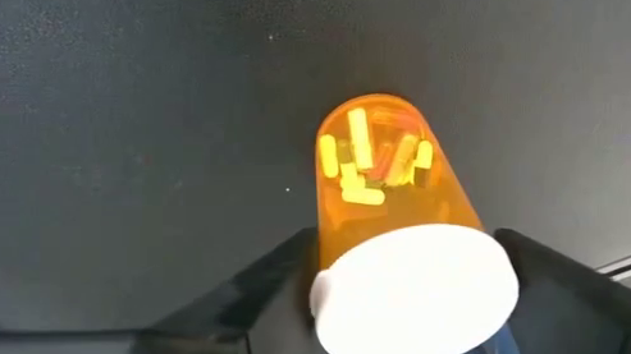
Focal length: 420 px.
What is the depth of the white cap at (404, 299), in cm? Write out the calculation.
True size ≈ 4.0 cm
Endpoints: (316, 321), (514, 272)
Size in pixels = √((514 − 316)² + (321 − 272)²) = 204 px
Distance from the camera = focal length × true size / size in pixels = 420 × 4.0 / 204 = 8.2 cm
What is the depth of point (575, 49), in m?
0.129
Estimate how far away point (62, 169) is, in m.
0.127
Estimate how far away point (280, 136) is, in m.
0.132
